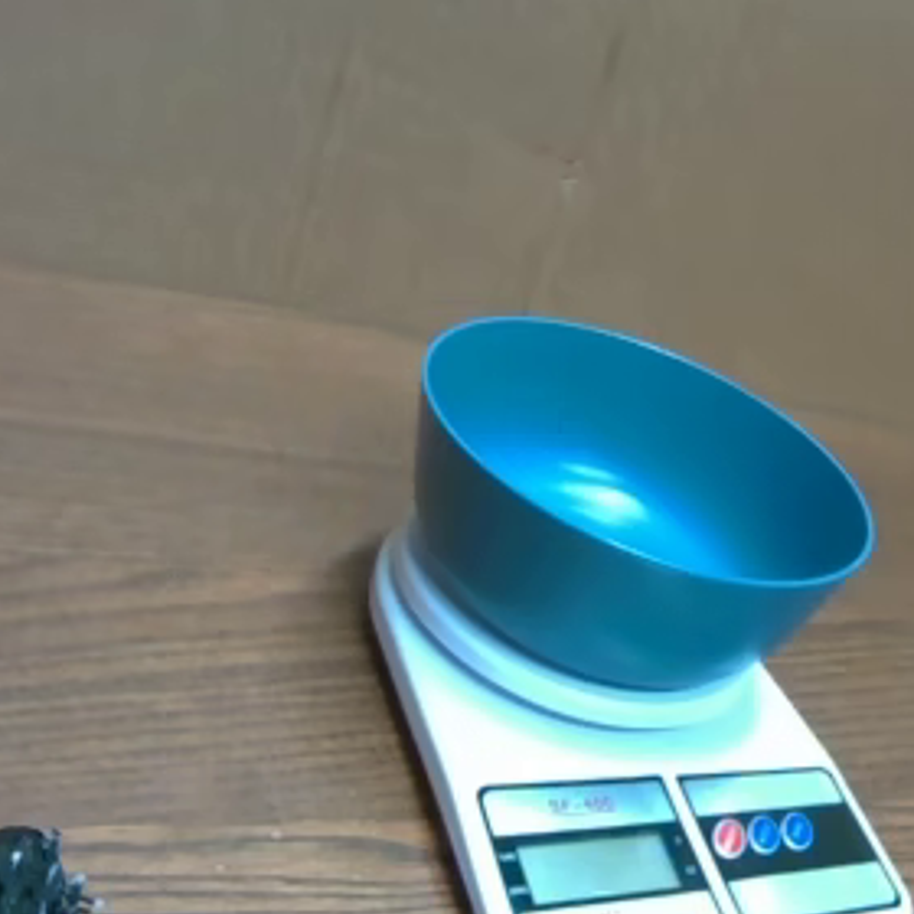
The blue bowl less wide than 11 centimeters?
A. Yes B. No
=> B. No
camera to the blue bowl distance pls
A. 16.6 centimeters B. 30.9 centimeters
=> B. 30.9 centimeters
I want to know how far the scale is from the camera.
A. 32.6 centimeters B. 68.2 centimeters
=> A. 32.6 centimeters
